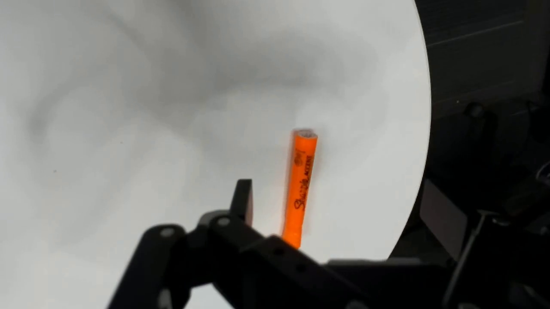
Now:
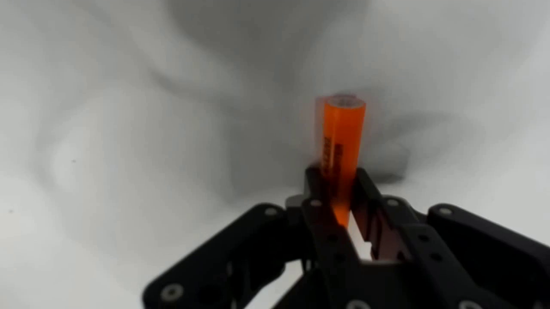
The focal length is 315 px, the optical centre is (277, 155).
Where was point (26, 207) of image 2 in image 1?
[71, 170]
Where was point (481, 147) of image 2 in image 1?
[363, 171]
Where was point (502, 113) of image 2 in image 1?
[375, 155]
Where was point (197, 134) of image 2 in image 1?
[211, 139]
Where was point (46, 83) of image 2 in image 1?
[126, 91]
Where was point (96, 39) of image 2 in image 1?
[169, 74]
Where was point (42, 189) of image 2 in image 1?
[91, 158]
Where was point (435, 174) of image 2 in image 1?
[338, 183]
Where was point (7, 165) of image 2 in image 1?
[72, 138]
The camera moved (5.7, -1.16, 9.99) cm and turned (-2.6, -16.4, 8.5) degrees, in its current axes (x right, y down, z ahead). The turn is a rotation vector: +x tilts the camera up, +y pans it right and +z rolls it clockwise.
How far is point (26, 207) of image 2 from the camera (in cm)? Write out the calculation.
Same point in image 1: (71, 170)
Lens distortion: small
Without the rotation = (71, 170) rotated by (2.6, 16.4, -8.5) degrees = (185, 175)
Shift in x = 185 - 26 = 159 px
Pixels from centre = 185 - 277 = -92 px
Depth = (focal length * move right - pixels from centre * move ahead) / shift = (315 * 5.7 - (-92) * 9.99) / 159 = (1795.5 - (-919.08)) / 159 = 2714.58 / 159 = 17.1 cm
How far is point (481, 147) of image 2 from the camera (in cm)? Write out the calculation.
Same point in image 1: (363, 171)
Lens distortion: small
Without the rotation = (363, 171) rotated by (2.6, 16.4, -8.5) degrees = (472, 136)
Shift in y = 136 - 147 = -11 px
Pixels from centre = 136 - 155 = -19 px
Depth = (focal length * move down - pixels from centre * move ahead) / shift = (315 * (-1.16) - (-19) * 9.99) / (-11) = (-365.4 - (-189.81)) / (-11) = -175.59 / (-11) = 16.0 cm
